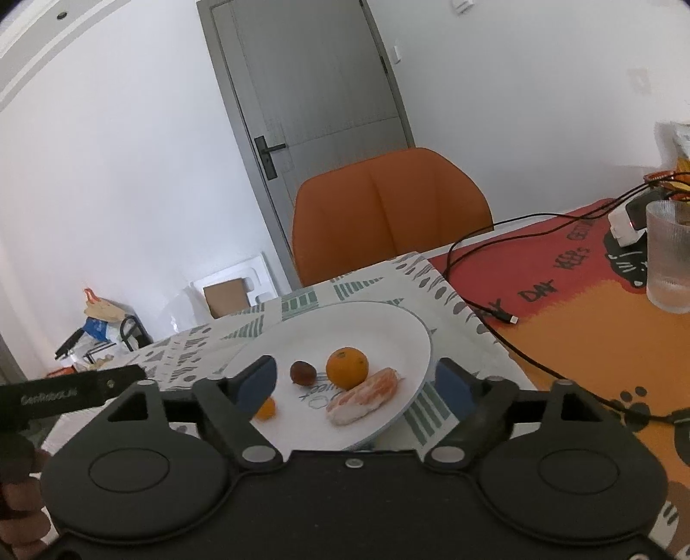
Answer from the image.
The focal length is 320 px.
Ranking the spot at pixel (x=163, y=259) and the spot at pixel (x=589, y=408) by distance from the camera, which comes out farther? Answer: the spot at pixel (x=163, y=259)
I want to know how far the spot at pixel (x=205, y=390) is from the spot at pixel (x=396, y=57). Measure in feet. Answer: about 5.8 feet
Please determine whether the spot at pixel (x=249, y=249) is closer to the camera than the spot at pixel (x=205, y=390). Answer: no
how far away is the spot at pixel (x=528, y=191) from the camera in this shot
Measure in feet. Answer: about 3.0 feet
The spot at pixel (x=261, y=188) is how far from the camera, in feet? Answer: about 5.2 feet
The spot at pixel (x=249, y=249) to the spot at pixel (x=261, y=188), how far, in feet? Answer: about 1.1 feet
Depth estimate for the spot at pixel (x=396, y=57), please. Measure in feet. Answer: about 4.4 feet
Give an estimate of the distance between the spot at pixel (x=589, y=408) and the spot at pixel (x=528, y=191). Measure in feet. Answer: about 3.4 feet
